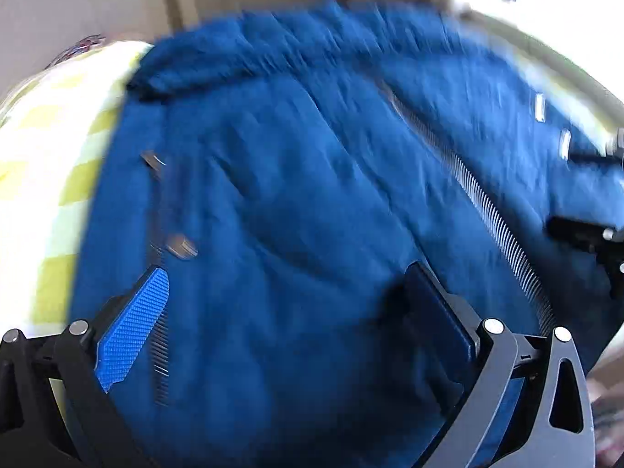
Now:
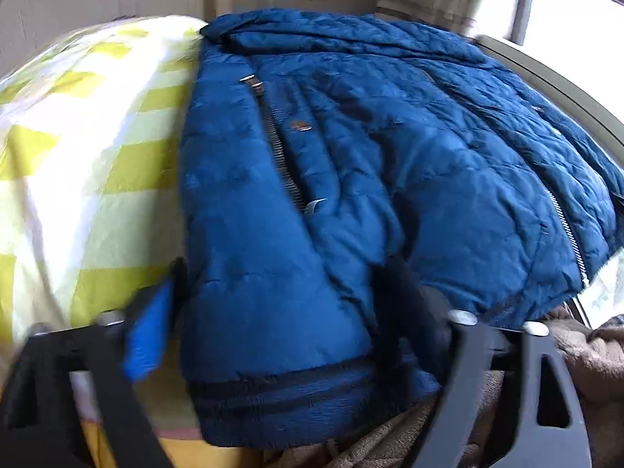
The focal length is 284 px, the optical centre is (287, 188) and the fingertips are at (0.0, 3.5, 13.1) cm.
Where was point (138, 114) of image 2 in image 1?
[61, 209]
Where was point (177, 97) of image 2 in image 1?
[92, 182]
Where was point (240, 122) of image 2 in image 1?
[126, 242]
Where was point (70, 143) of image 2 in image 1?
[5, 262]
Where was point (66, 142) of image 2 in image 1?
[2, 262]
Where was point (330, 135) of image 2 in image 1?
[212, 262]
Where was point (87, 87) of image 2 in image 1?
[12, 184]
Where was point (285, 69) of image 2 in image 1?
[196, 127]
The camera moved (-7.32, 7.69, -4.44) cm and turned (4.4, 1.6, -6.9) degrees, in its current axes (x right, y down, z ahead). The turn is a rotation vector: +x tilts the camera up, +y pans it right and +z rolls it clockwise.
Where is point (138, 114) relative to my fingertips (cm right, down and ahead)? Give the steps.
In image 1: (61, 209)
Lens distortion: too large to triangulate
Estimated depth ≈ 23.0 cm
Right of the camera ≈ -13.8 cm
Down from the camera ≈ -6.8 cm
Offset = (right, down, depth) − fingertips = (-13.8, -6.8, 23.0) − (0.0, 3.5, 13.1) = (-13.8, -10.3, 9.9) cm
Between the fingers? no
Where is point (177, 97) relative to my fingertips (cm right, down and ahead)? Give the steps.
In image 1: (92, 182)
Lens distortion: too large to triangulate
Estimated depth ≈ 25.7 cm
Right of the camera ≈ -11.0 cm
Down from the camera ≈ -9.1 cm
Offset = (right, down, depth) − fingertips = (-11.0, -9.1, 25.7) − (0.0, 3.5, 13.1) = (-11.0, -12.6, 12.6) cm
Between the fingers? no
